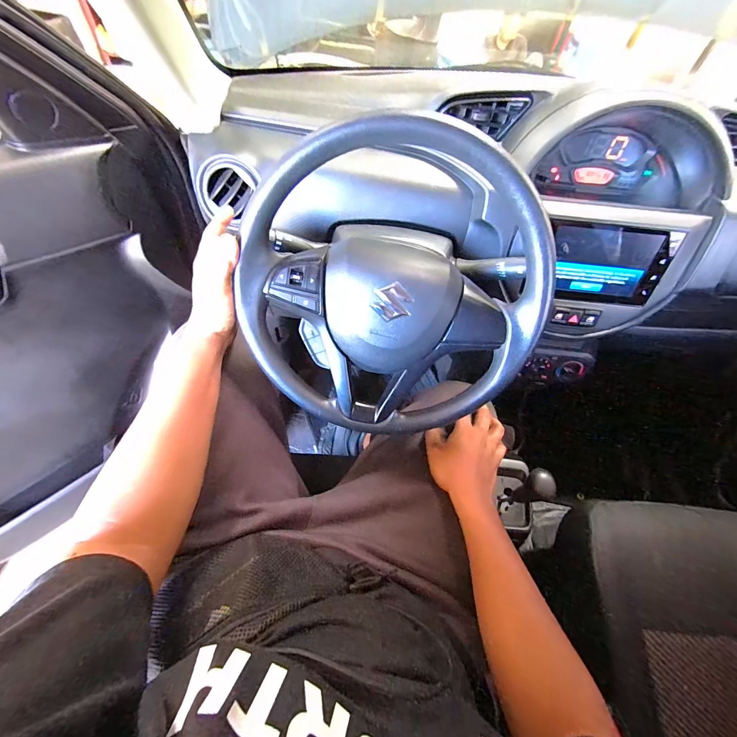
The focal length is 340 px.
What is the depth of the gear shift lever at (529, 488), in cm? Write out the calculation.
Edge pixels: (498, 496), (556, 492)
Actual size ≈ 10.8 cm
Size in pixels = √((556 − 498)² + (496 − 492)²) = 58 px
Distance from the camera = focal length × actual size ÷ size in pixels = 340 × 10.8 ÷ 58 = 63.3 cm
